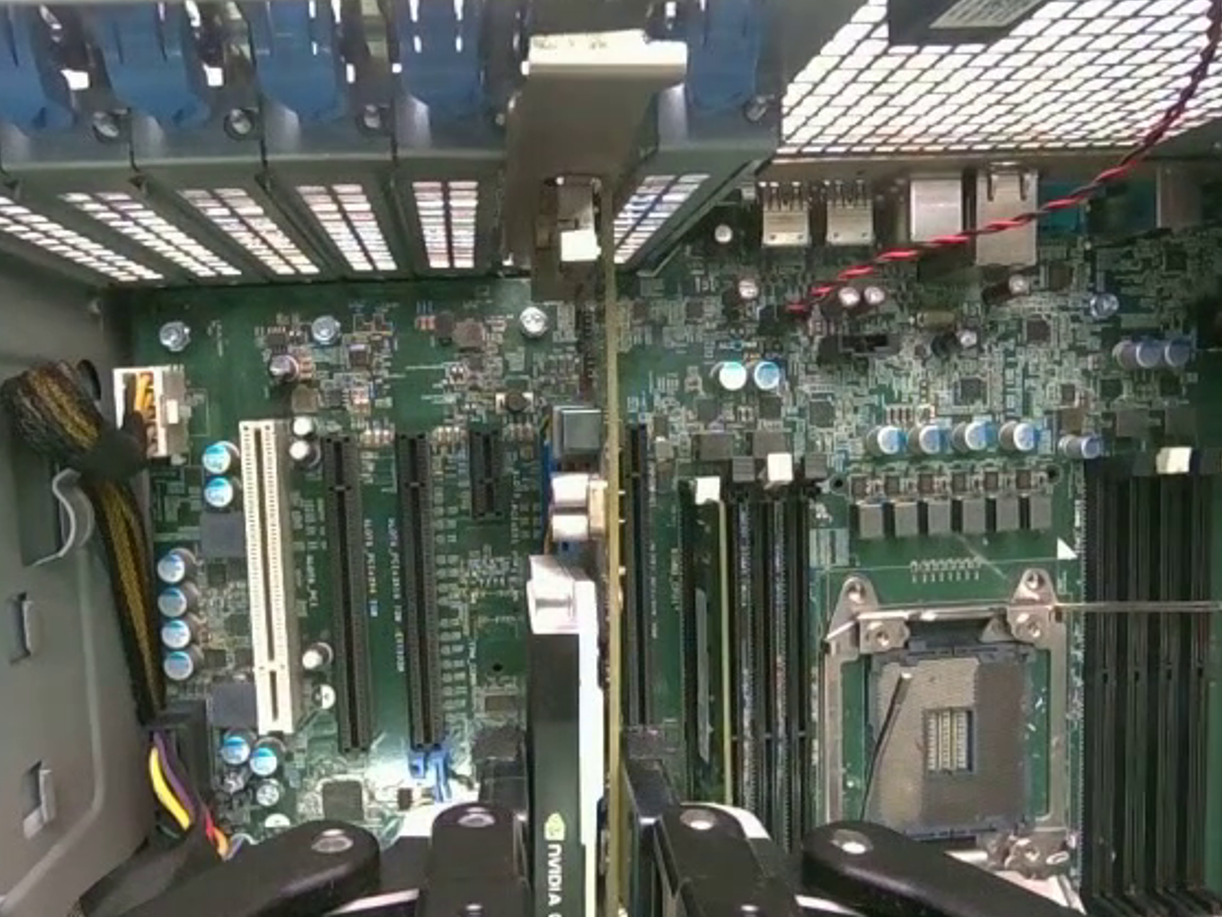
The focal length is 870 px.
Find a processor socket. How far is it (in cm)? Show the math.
Position in the image: (940, 718)
Endpoints: (944, 604), (944, 834)
Apparent size = 834 − 604 = 230 px
Physical size ≈ 7.2 cm
Distance from the camera = focal length × physical size / apparent size = 870 × 7.2 / 230 = 27.2 cm
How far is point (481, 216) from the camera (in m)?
0.179
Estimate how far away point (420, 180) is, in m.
0.151
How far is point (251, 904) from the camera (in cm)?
8.7
